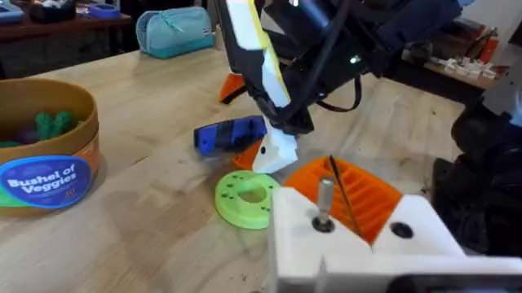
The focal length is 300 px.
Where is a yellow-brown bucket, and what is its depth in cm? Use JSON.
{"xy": [49, 150], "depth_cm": 27.8}
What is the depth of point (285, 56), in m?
0.911
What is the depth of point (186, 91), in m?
0.604
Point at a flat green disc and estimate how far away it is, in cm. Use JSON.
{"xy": [247, 198], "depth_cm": 38.3}
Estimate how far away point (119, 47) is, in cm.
206.5
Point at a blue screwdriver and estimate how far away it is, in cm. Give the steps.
Location: (231, 133)
Edges: (226, 120), (233, 151)
Span in the image = √((233 − 226)² + (151 − 120)²) = 32 px
Real span ≈ 4.9 cm
Distance from the camera = focal length × real span / span in the image = 300 × 4.9 / 32 = 45.9 cm
